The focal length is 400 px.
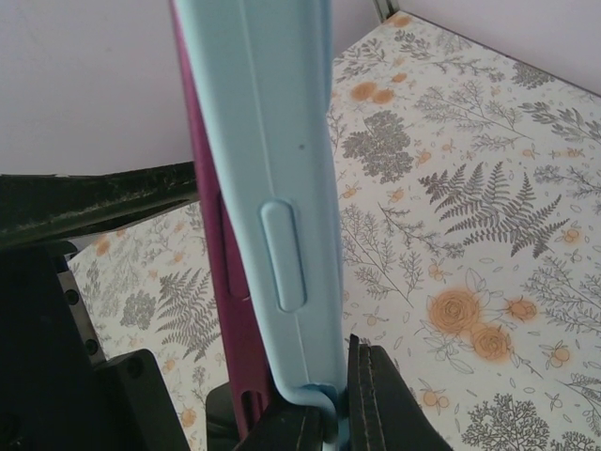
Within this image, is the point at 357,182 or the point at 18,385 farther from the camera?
the point at 357,182

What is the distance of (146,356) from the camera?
0.160m

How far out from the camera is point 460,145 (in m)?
0.449

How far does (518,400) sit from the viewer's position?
289 mm

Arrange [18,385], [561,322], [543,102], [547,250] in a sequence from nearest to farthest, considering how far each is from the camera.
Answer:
[18,385] < [561,322] < [547,250] < [543,102]

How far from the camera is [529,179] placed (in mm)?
383

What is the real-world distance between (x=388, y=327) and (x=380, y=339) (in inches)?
0.53

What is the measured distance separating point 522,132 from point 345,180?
0.685 ft

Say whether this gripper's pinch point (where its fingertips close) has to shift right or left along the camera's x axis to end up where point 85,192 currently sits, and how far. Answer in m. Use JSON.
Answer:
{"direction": "left", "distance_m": 0.061}

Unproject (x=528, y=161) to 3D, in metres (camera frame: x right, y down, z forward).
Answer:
(0.234, -0.066, 0.395)

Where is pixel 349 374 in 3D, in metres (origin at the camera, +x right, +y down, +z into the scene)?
(0.010, 0.029, 0.077)

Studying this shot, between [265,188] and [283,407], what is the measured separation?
0.125 feet

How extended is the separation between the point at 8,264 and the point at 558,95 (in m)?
0.498

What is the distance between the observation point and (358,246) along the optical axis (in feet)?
1.444

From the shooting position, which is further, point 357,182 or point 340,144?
point 340,144

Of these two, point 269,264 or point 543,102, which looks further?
point 543,102

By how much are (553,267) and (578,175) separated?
10.1 centimetres

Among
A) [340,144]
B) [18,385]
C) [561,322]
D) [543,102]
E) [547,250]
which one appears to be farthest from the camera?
[340,144]

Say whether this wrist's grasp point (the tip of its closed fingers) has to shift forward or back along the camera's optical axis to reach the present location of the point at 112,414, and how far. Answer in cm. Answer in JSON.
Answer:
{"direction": "forward", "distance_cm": 4.9}

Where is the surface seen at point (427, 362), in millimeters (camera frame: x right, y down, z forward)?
(110, 118, 337)

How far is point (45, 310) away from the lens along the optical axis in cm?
13.3

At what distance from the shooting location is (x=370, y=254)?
1.400ft

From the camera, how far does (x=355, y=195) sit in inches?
19.05

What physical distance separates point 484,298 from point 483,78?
297 mm

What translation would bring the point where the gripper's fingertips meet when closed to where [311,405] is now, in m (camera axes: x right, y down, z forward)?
(-0.008, -0.003, -0.024)

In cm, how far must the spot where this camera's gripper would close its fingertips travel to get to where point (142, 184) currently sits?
6.7

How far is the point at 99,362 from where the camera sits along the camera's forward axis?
151 millimetres
